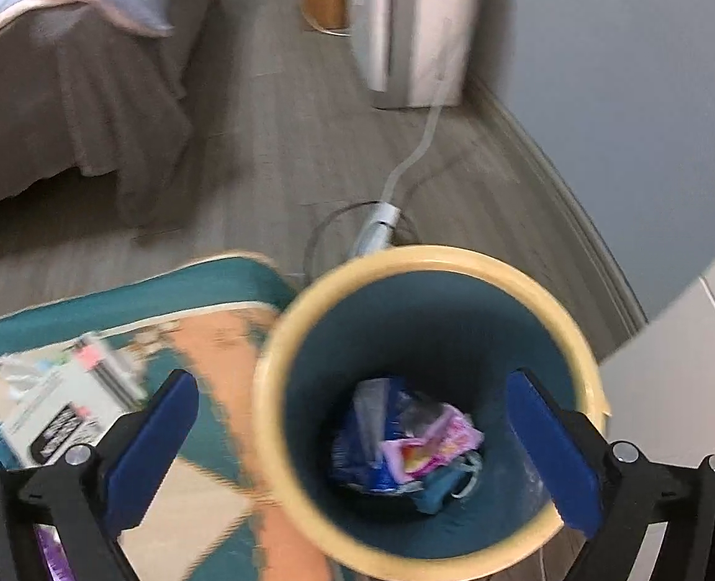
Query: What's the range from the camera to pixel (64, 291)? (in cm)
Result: 60.1 cm
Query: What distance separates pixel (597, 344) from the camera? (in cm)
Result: 55.6 cm
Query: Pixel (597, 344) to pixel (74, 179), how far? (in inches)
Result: 49.0 in
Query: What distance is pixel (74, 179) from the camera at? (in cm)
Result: 77.5 cm
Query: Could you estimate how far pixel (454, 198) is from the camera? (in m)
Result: 0.726 m
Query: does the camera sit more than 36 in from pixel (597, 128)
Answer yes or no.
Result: no
